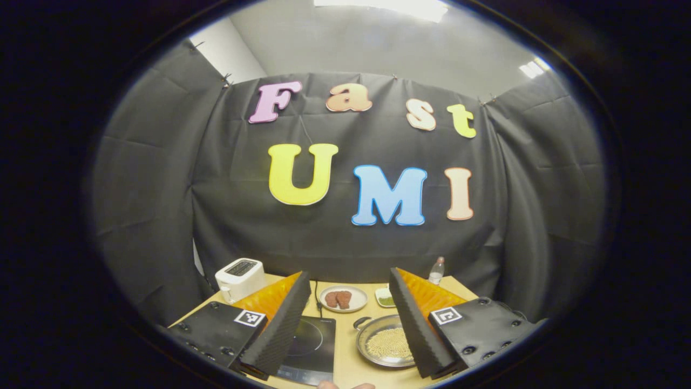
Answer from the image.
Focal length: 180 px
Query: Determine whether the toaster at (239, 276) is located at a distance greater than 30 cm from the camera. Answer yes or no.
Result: Yes
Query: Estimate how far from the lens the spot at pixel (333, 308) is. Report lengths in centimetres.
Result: Around 57.3 cm
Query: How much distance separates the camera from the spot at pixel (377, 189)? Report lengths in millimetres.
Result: Around 813 mm
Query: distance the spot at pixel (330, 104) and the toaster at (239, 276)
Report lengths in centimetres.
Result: Around 107.6 cm
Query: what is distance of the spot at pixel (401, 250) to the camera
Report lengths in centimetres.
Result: Around 81.2 cm
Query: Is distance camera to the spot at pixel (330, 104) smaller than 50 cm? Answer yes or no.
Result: No
